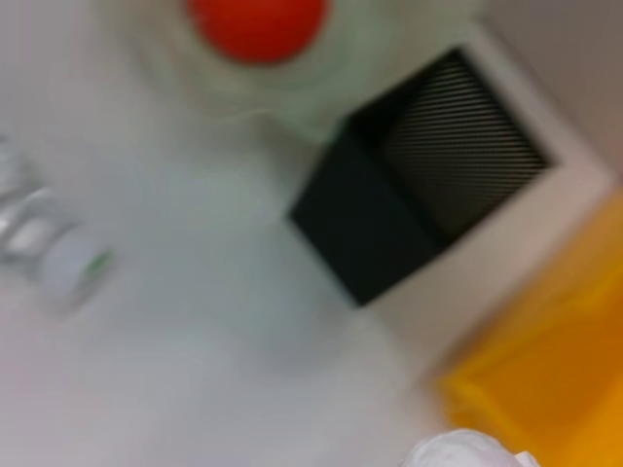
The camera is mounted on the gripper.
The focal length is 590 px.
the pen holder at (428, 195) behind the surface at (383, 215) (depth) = 0.081m
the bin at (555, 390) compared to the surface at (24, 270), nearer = the surface at (24, 270)
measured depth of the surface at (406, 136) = 0.317m
